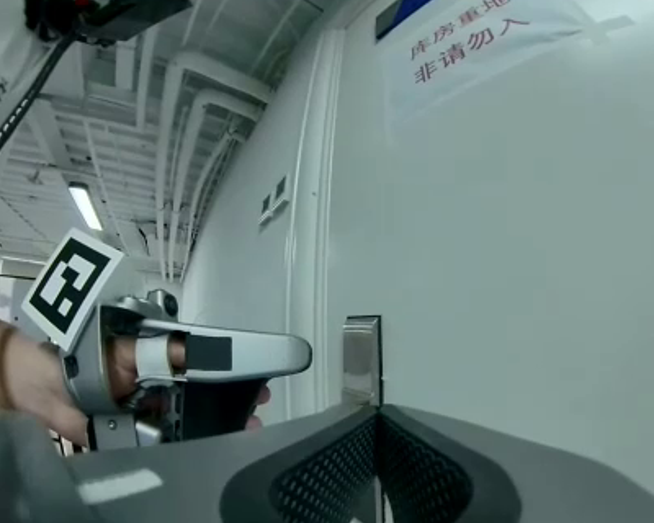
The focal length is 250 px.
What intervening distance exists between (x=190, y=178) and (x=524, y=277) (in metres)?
2.292

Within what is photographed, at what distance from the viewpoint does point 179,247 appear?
10.703ft

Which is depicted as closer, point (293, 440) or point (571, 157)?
point (293, 440)

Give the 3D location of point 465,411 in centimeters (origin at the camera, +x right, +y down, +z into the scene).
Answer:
(12.8, 14.4, 18.6)

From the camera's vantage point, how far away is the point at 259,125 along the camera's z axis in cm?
122.2

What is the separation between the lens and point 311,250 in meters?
0.464

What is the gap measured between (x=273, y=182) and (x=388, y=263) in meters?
0.582

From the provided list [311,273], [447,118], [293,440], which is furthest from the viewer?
[311,273]

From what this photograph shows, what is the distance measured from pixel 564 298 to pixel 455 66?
0.326 meters

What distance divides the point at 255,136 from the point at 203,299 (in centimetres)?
116.6

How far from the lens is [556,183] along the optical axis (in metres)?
0.151

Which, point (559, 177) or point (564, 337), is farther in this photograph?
point (559, 177)

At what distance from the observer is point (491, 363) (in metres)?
0.176

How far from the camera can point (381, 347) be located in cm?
29.5

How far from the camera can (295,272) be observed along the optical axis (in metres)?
0.484

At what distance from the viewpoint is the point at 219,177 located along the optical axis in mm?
1956

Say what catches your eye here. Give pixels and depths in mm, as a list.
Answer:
- plate [362, 355]: 315 mm

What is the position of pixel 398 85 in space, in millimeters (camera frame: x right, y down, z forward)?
(105, -297, 358)
